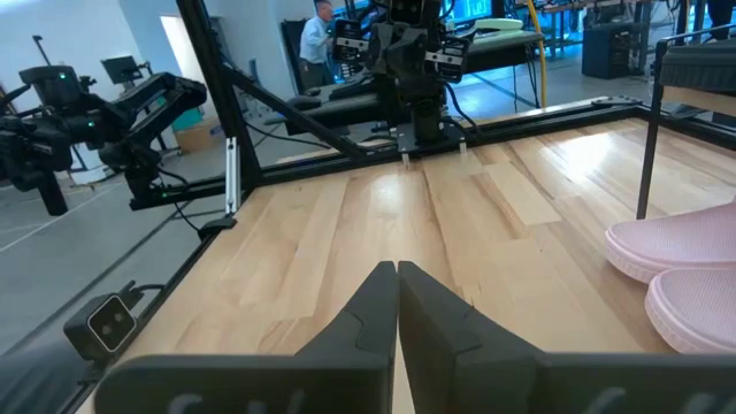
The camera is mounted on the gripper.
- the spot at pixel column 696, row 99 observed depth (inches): 10.5
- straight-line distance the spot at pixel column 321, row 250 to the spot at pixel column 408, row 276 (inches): 15.2
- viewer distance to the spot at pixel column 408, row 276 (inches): 3.6
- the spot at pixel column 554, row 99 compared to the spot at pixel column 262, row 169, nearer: spot at pixel column 262, row 169
